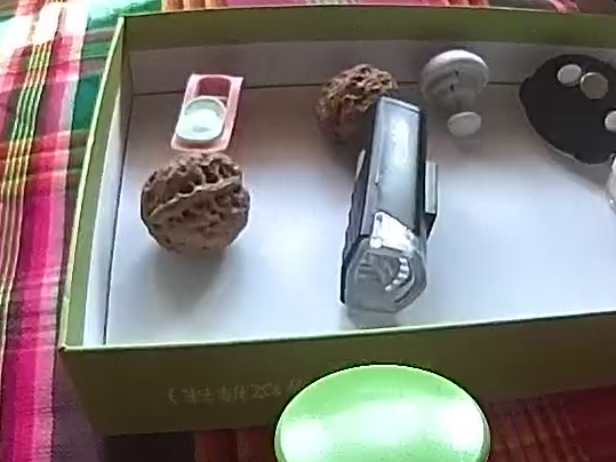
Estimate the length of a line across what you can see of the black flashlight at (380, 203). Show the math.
Physical span ≈ 2.3 cm
Edges: (351, 200), (433, 210)
Span in the image = √((433 - 351)² + (210 - 200)²) = 83 px
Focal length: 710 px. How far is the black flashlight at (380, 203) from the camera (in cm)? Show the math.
Depth = focal length × physical span / span in the image = 710 × 2.3 / 83 = 19.7 cm
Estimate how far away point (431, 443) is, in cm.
10.5
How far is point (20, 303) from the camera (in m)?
0.185
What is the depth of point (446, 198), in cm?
22.9
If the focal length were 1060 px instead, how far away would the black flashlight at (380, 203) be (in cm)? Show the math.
Depth = focal length × physical span / span in the image = 1060 × 2.3 / 83 = 29.4 cm
